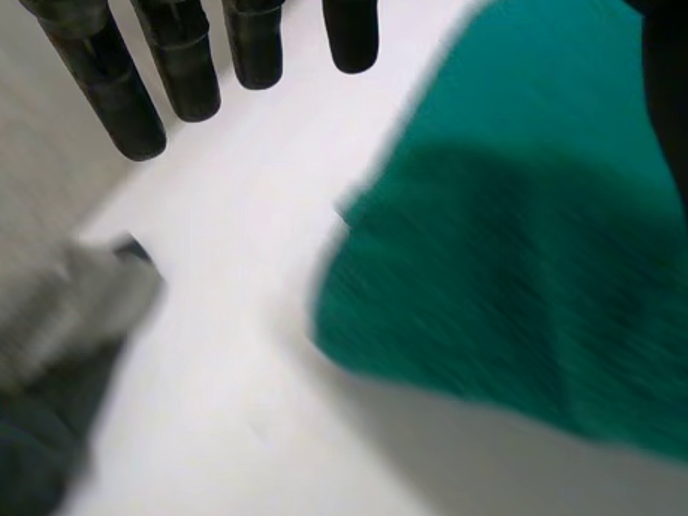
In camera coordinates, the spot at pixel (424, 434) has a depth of 19.5 cm.
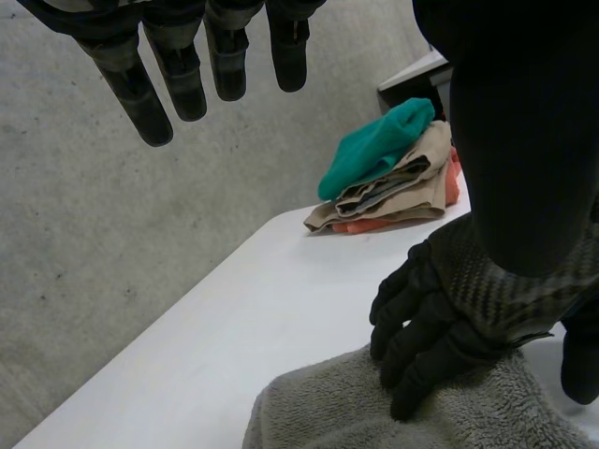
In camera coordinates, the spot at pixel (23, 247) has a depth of 56.2 cm.
